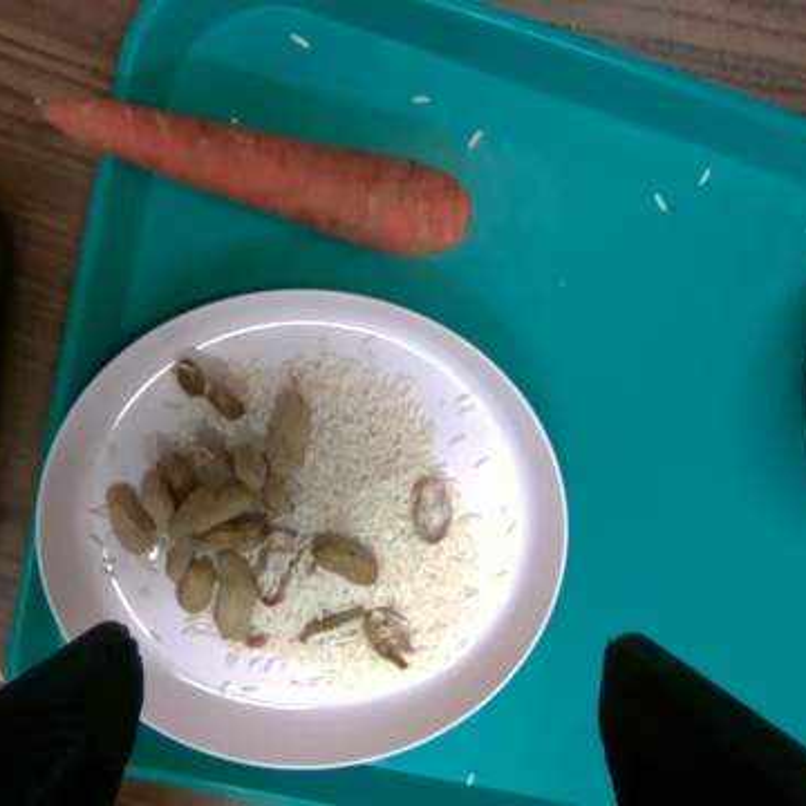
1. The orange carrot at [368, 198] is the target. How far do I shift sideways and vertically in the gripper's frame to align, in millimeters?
left: 1 millimeter, up: 32 millimeters
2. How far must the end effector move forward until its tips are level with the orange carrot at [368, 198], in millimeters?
151 millimeters
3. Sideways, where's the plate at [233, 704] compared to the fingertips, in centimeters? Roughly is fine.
left: 5 centimeters
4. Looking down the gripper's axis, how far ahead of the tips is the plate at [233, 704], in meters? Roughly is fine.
0.14 meters
